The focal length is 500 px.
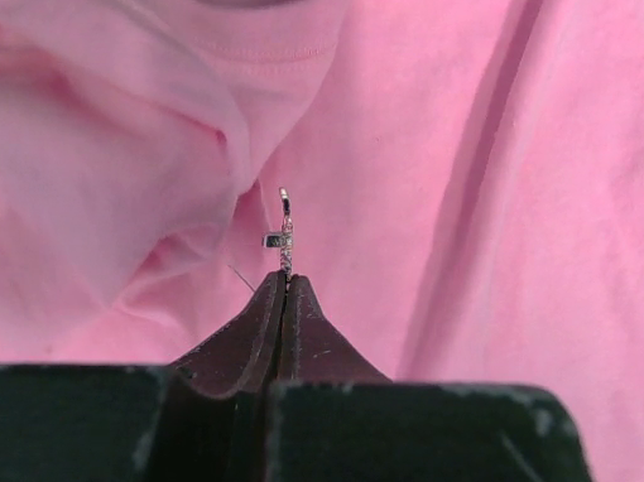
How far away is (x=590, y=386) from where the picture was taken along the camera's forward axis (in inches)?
9.86

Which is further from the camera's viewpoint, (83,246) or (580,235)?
(580,235)

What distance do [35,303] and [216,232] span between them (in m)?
0.071

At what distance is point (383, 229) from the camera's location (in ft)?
0.701

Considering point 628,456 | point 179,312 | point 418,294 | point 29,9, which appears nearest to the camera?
point 29,9

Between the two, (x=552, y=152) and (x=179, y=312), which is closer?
(x=179, y=312)

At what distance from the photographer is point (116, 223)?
0.584 ft

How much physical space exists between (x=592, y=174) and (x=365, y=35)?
0.124 meters

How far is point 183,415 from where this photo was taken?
0.133 ft

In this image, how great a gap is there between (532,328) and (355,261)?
0.312 feet

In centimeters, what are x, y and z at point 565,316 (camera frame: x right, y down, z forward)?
(11.7, 3.6, 24.1)

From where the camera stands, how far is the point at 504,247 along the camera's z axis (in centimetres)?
22.6

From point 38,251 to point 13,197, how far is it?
0.069ft

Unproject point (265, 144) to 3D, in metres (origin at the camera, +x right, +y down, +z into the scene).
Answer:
(-0.023, -0.040, 0.204)

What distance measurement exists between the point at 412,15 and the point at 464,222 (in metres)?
0.090

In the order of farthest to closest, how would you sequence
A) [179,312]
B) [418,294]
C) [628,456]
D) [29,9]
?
[628,456] > [418,294] > [179,312] > [29,9]

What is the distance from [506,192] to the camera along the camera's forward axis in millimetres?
217

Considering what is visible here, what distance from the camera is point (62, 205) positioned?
17.2cm

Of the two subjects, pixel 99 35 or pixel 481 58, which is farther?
pixel 481 58

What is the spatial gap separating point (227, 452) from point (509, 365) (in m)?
0.213

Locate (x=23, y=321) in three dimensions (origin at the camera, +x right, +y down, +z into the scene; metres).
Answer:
(-0.109, 0.029, 0.176)

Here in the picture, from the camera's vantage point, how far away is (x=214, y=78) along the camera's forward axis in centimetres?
18.9

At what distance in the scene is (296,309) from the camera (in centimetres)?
11.2
